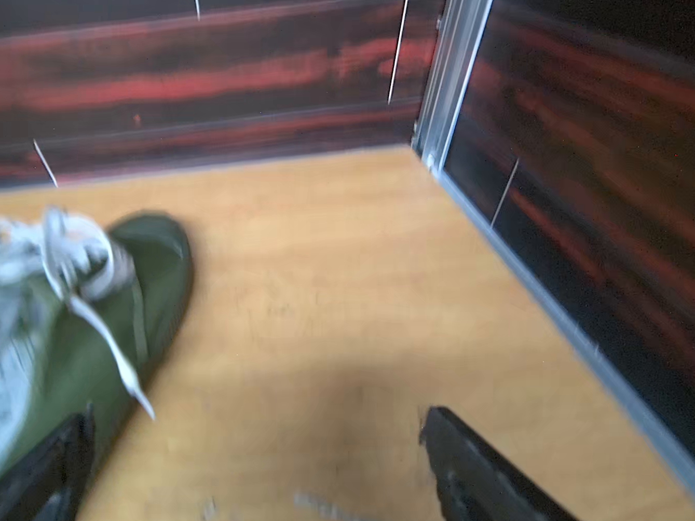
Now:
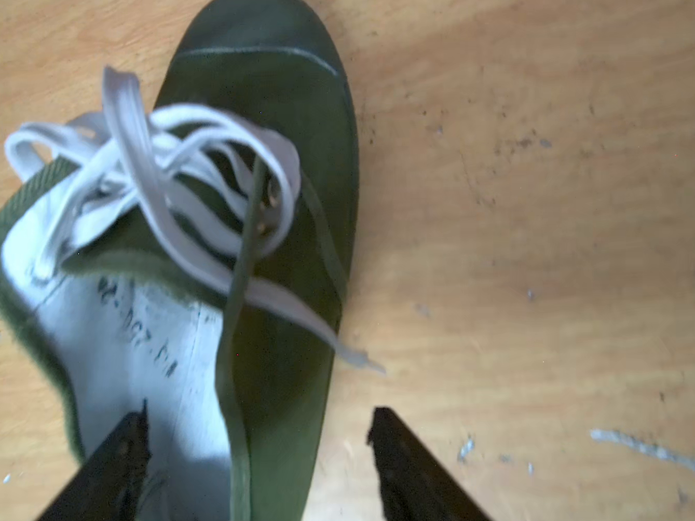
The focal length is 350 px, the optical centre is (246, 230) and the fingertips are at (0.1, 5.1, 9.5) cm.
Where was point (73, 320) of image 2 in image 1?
out of view
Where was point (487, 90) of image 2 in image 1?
[269, 283]
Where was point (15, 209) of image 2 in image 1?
out of view
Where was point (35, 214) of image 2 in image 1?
out of view
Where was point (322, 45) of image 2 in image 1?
[180, 240]
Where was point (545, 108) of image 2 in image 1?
[295, 296]
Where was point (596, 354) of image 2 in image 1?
[303, 438]
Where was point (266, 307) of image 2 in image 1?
[83, 317]
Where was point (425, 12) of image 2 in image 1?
[248, 244]
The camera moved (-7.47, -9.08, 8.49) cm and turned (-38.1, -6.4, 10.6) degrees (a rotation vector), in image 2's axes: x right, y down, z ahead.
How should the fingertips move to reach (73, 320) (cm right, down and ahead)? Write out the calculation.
Same point in image 1: out of view, so can't triangulate
Depth by eye: about 12.2 cm
Right of the camera: about -6.1 cm
Down from the camera: about 3.0 cm
Offset = (right, down, depth) - fingertips = (-6.1, 3.0, 12.2) - (0.1, 5.1, 9.5) = (-6.2, -2.1, 2.7) cm
Would the fingertips close on that exact spot? no
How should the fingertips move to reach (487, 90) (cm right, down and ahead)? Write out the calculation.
Same point in image 1: (269, 283)
Lens distortion: small
With the camera's turn undone = (269, 283) rotated by (38.1, 6.4, -10.6) degrees = (302, 21)
Parallax in x = 302 - 487 = -185 px
Pixels from centre = 302 - 246 = 56 px
Depth = (focal length * move right - pixels from centre * move ahead) / parallax = (350 * (-7.47) - 56 * 8.49) / (-185) = (-2614.5 - 475.44) / (-185) = -3089.94 / (-185) = 16.7 cm
Right of the camera: about 11.5 cm
Down from the camera: about -6.2 cm
Offset = (right, down, depth) - fingertips = (11.5, -6.2, 16.7) - (0.1, 5.1, 9.5) = (11.4, -11.3, 7.2) cm
Would the fingertips close on that exact spot? no
